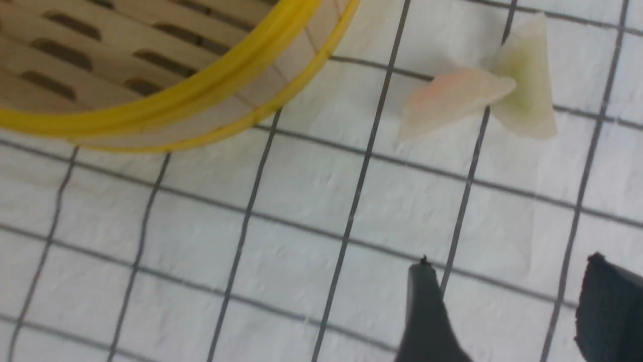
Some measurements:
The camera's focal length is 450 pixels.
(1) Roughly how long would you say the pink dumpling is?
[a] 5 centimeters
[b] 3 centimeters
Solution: [a]
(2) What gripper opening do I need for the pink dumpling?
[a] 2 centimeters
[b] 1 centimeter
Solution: [a]
